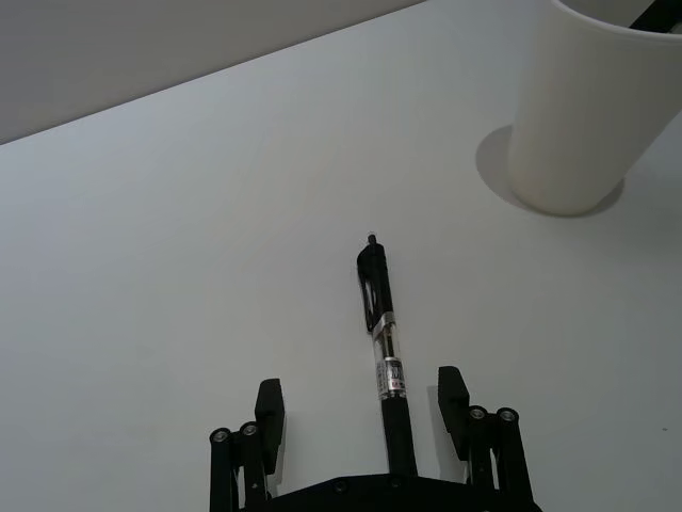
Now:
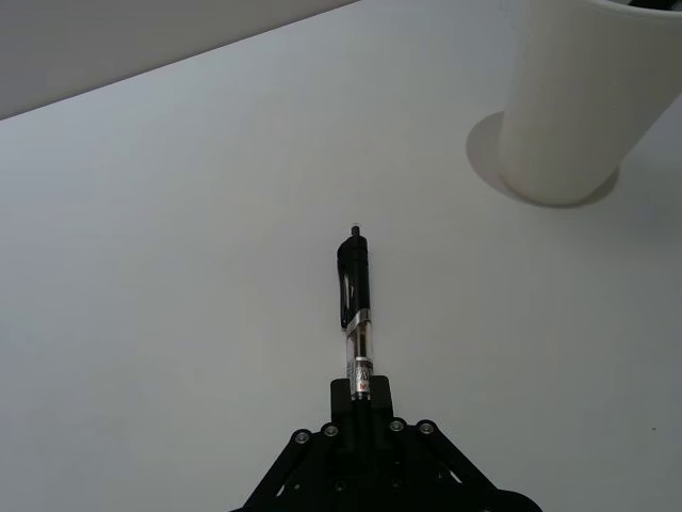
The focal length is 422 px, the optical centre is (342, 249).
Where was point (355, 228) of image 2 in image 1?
[371, 237]
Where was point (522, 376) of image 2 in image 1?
[536, 378]
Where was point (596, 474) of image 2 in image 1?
[610, 471]
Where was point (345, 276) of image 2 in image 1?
[366, 282]
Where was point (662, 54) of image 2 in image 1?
[663, 74]
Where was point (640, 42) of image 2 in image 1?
[643, 63]
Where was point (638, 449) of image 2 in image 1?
[650, 448]
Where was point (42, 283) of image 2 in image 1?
[73, 291]
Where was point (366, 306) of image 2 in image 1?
[389, 309]
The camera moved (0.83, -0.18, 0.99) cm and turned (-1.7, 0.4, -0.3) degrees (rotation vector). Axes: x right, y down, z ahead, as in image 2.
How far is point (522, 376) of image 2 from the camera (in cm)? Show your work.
In image 1: (536, 378)
Lens distortion: small
Corrected for the turn = (536, 378) rotated by (1.7, -0.4, 0.3) degrees = (530, 365)
Disparity in y = 365 − 376 = -11 px
Pixels from centre = 365 − 249 = 116 px
Depth = (focal length × move down − pixels from centre × move ahead) ÷ disparity = (422 × (-0.18) − 116 × 0.99) ÷ (-11) = (-75.96 − 114.84) ÷ (-11) = -190.8 ÷ (-11) = 17.3 cm
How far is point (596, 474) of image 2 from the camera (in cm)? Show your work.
In image 1: (610, 471)
Lens distortion: small
Corrected for the turn = (610, 471) rotated by (1.7, -0.4, 0.3) degrees = (601, 456)
Disparity in y = 456 − 474 = -18 px
Pixels from centre = 456 − 249 = 207 px
Depth = (focal length × move down − pixels from centre × move ahead) ÷ disparity = (422 × (-0.18) − 207 × 0.99) ÷ (-18) = (-75.96 − 204.93) ÷ (-18) = -280.89 ÷ (-18) = 15.6 cm
